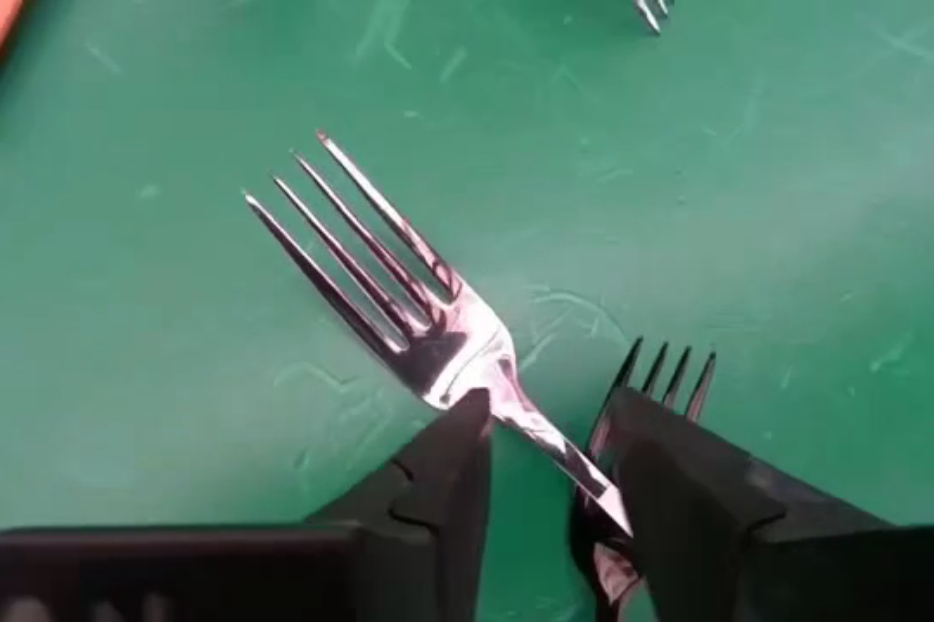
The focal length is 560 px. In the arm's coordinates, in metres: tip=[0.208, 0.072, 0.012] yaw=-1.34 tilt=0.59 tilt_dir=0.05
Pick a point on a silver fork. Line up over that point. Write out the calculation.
Silver fork: pixel (381, 260)
Spot straight below the gripper: (534, 419)
Error right in the image ≈ -0.036 m
Error up in the image ≈ 0.038 m
Image right, in the arm's axes = (cos(yaw), sin(yaw)) = (cos(-1.34), sin(-1.34)) = (0.229, -0.973)
Image up, in the arm's axes = (-sin(yaw), cos(yaw)) = (0.973, 0.229)
Move = error right × image right + error up × image up = -0.036 × (0.229, -0.973) + 0.038 × (0.973, 0.229) = (0.029, 0.044) m
New position = tip + move = (0.208, 0.072) + (0.029, 0.044) = (0.237, 0.116) m
Distance to move = √(0.029² + 0.044²) = 0.053 m
Lined up to begin with (within 0.02 m)? 0.053 ≥ 0.02, so no
